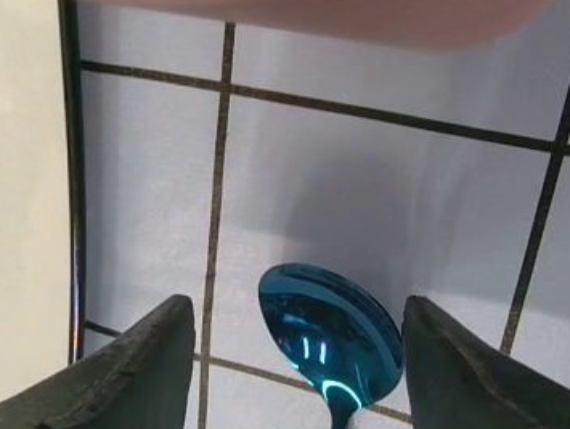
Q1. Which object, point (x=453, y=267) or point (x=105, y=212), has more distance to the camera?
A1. point (x=105, y=212)

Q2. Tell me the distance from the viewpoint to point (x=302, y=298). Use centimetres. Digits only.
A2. 15.9

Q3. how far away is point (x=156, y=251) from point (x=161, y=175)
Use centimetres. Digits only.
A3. 2.3

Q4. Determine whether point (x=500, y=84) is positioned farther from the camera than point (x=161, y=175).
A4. no

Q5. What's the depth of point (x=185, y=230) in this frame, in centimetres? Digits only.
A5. 18.0

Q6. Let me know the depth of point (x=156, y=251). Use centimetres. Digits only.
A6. 18.5

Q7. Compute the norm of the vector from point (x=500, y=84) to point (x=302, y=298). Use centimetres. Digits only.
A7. 7.0

